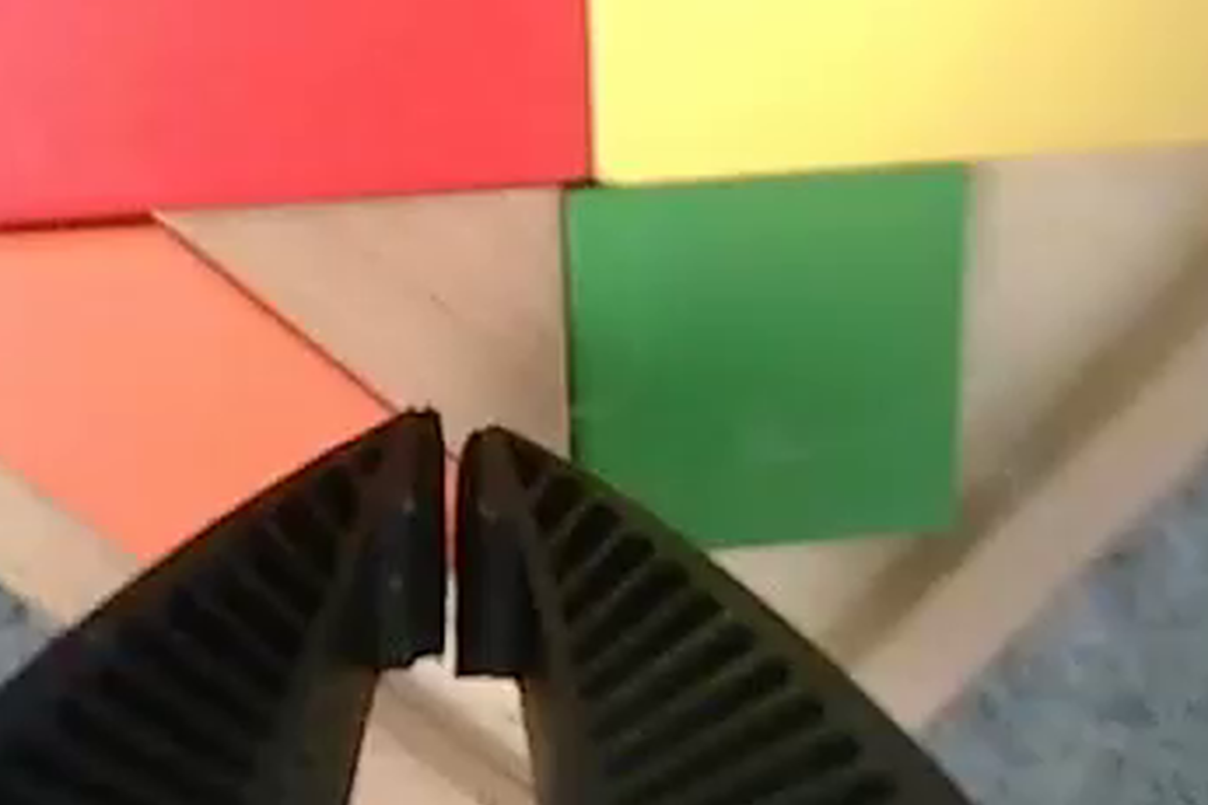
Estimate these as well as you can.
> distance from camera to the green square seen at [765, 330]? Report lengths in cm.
Its depth is about 14.3 cm.
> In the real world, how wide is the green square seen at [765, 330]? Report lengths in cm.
I'd say 3.5 cm.
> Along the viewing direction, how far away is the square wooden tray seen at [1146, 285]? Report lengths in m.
The square wooden tray seen at [1146, 285] sits about 0.154 m away.
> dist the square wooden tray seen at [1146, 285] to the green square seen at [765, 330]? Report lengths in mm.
That's roughly 40 mm.
